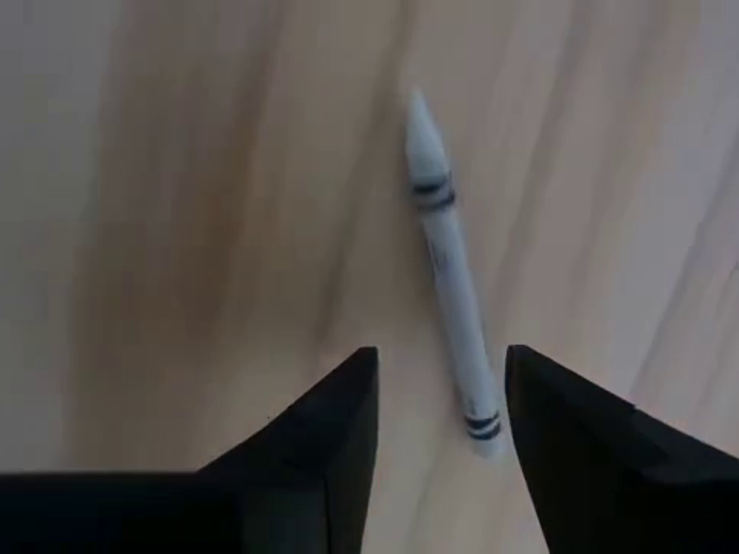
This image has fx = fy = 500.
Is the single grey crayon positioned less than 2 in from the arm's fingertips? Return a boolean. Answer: True
